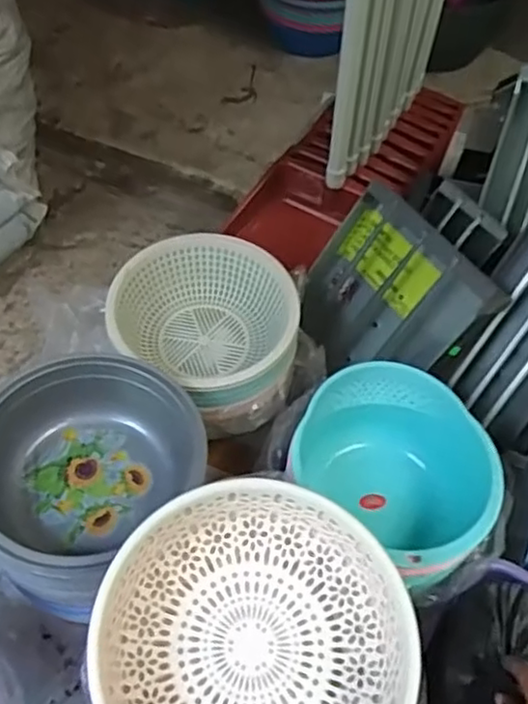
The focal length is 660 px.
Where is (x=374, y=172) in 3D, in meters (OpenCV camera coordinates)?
(0.192, -0.314, 1.161)

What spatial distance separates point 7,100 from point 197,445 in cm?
123.5

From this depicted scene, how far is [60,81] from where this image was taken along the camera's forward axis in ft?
6.558

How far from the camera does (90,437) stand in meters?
0.764

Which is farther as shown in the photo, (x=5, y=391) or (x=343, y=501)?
(x=343, y=501)

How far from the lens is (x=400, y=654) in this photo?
0.527 meters

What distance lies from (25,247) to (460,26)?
130.7 centimetres

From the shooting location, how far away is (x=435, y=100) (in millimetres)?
1256

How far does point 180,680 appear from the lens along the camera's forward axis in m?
0.567

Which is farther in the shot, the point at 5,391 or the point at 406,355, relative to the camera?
the point at 406,355

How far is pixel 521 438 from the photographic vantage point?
2.861 feet

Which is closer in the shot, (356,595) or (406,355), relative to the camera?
(356,595)

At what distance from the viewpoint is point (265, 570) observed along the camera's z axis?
24.20 inches

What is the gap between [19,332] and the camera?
1.494 m

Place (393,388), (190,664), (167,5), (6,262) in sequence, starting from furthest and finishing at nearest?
1. (167,5)
2. (6,262)
3. (393,388)
4. (190,664)

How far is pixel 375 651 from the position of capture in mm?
574

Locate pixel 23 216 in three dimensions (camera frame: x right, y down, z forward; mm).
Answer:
(-565, -318, 1518)

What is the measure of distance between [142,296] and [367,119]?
47.1 cm

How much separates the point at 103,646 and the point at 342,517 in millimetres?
222

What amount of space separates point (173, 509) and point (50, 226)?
1.259 metres

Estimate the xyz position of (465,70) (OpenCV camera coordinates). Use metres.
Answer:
(0.568, -0.795, 1.884)

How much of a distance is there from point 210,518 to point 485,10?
1757 millimetres

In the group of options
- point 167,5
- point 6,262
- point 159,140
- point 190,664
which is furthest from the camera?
point 167,5
